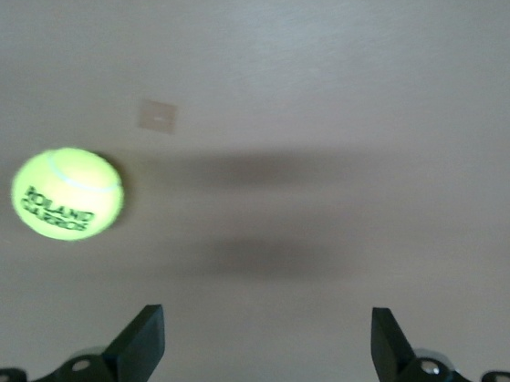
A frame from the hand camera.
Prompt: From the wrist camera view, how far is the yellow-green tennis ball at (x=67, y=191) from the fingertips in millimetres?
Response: 169 millimeters

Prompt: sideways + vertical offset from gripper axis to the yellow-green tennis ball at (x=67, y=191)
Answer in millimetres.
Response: 141 millimeters left, 49 millimeters up

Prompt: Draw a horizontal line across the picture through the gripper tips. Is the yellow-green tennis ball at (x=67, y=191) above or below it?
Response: above

